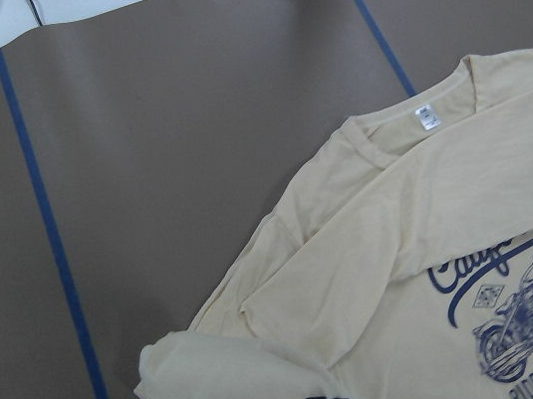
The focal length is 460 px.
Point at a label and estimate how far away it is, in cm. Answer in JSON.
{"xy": [425, 113], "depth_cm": 51.1}
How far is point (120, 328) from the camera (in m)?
0.420
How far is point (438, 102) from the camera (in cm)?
51.6
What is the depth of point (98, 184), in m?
0.461
